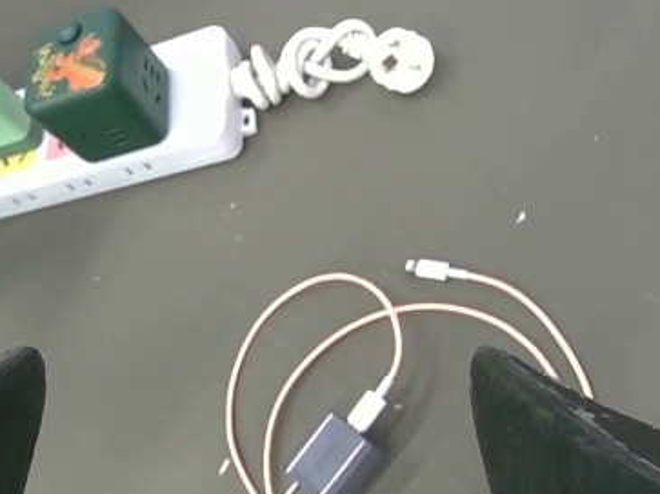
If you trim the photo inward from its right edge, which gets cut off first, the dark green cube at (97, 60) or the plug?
the plug
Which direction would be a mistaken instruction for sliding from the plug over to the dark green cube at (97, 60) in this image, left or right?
right
